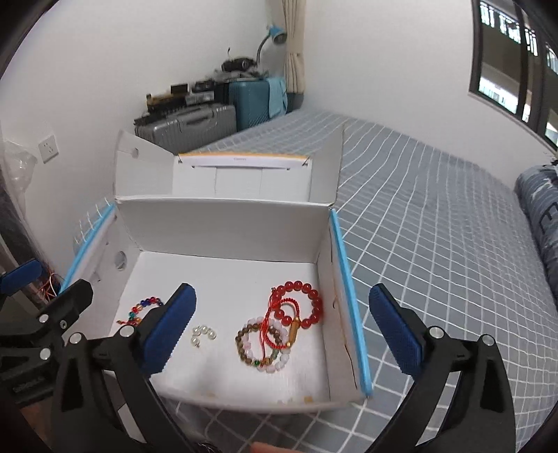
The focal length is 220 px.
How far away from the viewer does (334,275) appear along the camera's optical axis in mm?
234

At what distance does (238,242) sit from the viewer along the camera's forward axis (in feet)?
1.06

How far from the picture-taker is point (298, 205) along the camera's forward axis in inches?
10.97

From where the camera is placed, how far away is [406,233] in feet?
1.49

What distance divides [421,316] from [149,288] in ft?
1.48

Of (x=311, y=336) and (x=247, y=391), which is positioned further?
(x=311, y=336)

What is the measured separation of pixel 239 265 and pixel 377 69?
3.937 ft

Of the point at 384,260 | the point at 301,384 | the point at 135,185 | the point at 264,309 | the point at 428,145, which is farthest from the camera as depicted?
the point at 428,145

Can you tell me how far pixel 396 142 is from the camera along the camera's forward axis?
35.74 inches

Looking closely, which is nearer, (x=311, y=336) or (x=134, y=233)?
(x=311, y=336)

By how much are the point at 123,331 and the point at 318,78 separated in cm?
140.9

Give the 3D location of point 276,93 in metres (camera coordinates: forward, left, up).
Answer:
(1.038, 0.049, 0.748)

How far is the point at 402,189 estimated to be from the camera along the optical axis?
2.064ft

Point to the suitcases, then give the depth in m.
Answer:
(195, 122), 0.772 m

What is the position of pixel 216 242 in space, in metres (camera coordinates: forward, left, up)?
(0.324, 0.109, -0.025)

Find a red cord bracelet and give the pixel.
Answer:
[279, 321]

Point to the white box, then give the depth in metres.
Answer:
(223, 223), 0.299 metres

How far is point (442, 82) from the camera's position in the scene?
68.6cm

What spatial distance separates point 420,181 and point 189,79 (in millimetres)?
1174

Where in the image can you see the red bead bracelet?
[303, 303]

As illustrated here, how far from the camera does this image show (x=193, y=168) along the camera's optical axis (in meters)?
0.48

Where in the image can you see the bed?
(436,244)
